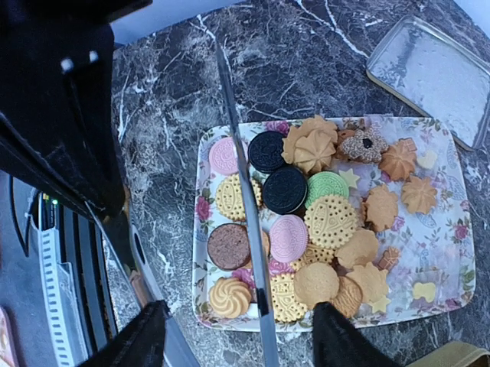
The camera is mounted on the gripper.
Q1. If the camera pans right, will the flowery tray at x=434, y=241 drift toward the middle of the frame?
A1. yes

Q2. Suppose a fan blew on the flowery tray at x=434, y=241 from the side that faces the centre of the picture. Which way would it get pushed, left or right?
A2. right

